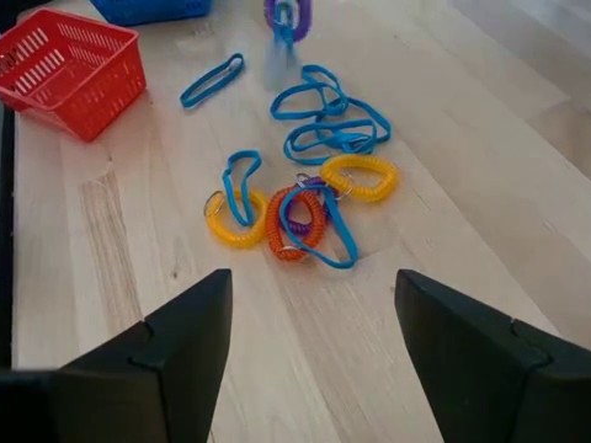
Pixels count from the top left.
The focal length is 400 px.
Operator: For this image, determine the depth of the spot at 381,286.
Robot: 10.7 in
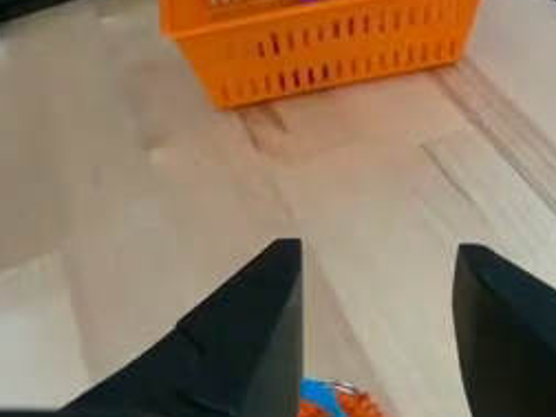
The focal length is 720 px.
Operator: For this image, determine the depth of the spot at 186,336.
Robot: 2.9 in
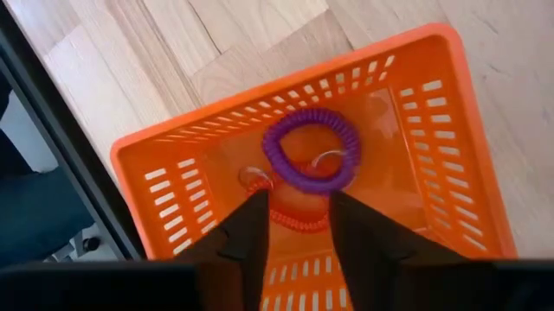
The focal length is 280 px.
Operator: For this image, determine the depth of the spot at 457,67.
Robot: 3.9 in
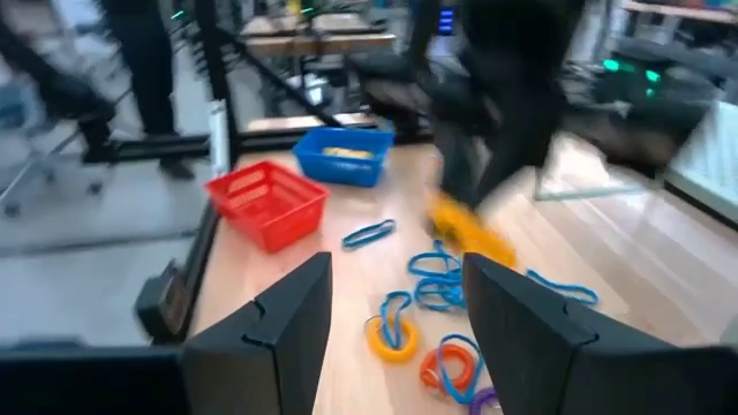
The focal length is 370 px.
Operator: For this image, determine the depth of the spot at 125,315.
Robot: 58.7 in
